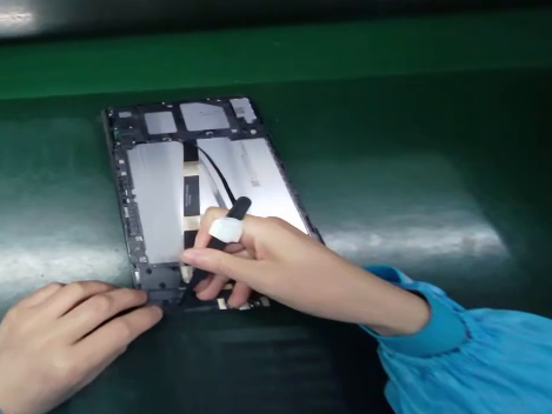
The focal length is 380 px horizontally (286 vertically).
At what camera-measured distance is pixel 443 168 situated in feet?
1.53

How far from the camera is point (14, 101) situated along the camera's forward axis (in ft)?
1.09

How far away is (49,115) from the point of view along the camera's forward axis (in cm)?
34.3

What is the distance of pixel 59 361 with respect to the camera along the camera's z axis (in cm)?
23.8

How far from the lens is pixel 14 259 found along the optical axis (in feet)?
0.99

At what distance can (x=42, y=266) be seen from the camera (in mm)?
308

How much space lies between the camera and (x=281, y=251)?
28.8cm

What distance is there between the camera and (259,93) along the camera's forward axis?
1.433 ft
